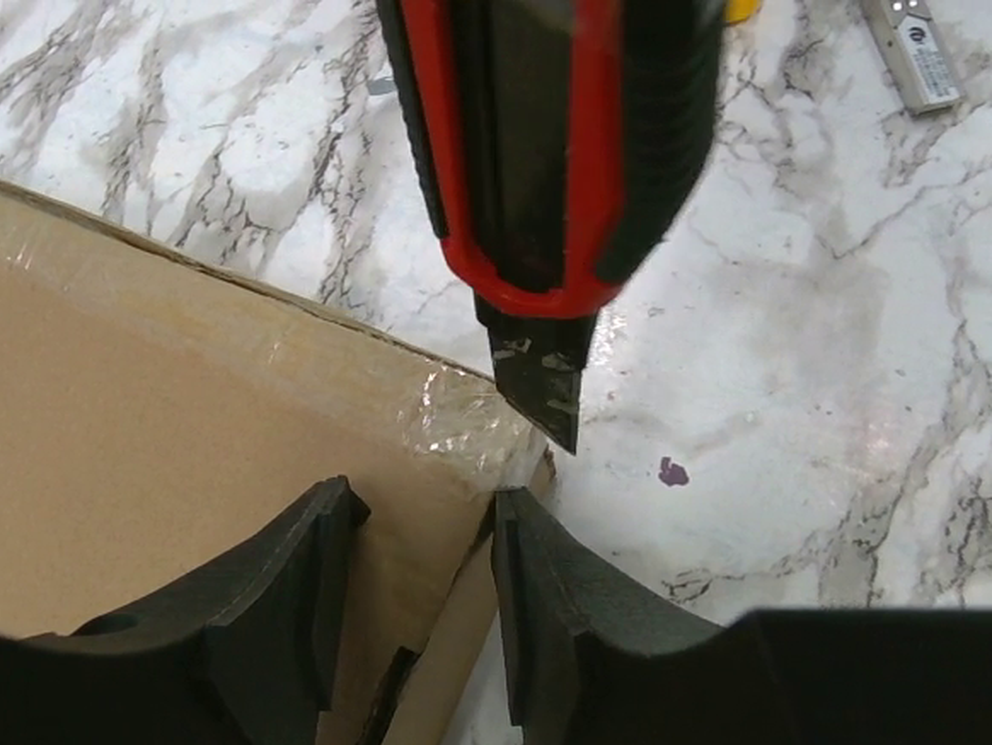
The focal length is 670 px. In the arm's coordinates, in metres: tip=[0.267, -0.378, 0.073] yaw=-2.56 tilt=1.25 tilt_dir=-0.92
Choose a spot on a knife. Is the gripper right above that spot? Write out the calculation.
Knife: pixel (566, 154)
Spot straight below the gripper: (422, 502)
Offset right in the image ≈ 0.036 m
Offset up in the image ≈ 0.012 m
Image right, in the arm's axes = (cos(yaw), sin(yaw)) = (cos(-2.56), sin(-2.56)) = (-0.836, -0.549)
Image up, in the arm's axes = (-sin(yaw), cos(yaw)) = (0.549, -0.836)
Move = offset right × image right + offset up × image up = 0.036 × (-0.836, -0.549) + 0.012 × (0.549, -0.836) = (-0.024, -0.030) m
Goal = tip + move = (0.267, -0.378) + (-0.024, -0.030) = (0.243, -0.408) m
Distance to move = √((-0.024)² + (-0.030)²) = 0.038 m
Lined up (within 0.02 m)? 0.038 ≥ 0.02, so no
